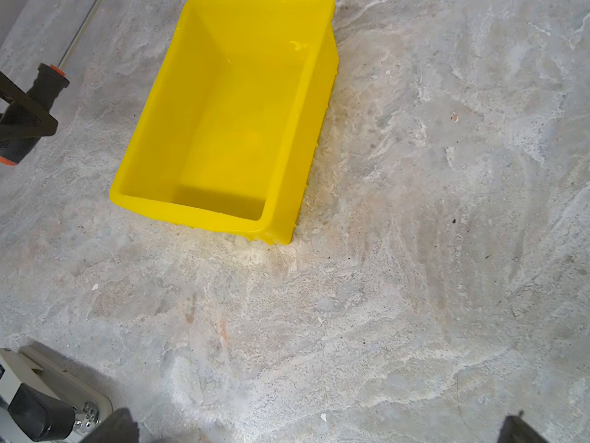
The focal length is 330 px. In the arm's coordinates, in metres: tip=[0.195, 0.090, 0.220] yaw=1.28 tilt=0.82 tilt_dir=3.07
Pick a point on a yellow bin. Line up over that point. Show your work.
Yellow bin: at (221, 151)
Where the gripper would land: (385, 378)
Offset right in the image ≈ -0.179 m
Offset up in the image ≈ 0.237 m
Image right, in the arm's axes = (cos(yaw), sin(yaw)) = (cos(1.28), sin(1.28)) = (0.287, 0.958)
Image up, in the arm's axes = (-sin(yaw), cos(yaw)) = (-0.958, 0.287)
Move = offset right * image right + offset up * image up = -0.179 * (0.287, 0.958) + 0.237 * (-0.958, 0.287) = (-0.278, -0.103) m
Goal = tip + move = (0.195, 0.090) + (-0.278, -0.103) = (-0.083, -0.013) m
Length of the move = sqrt((-0.278)^2 + (-0.103)^2) = 0.296 m
Lined up before the move (within 0.02 m)? 0.296 >= 0.02, so no
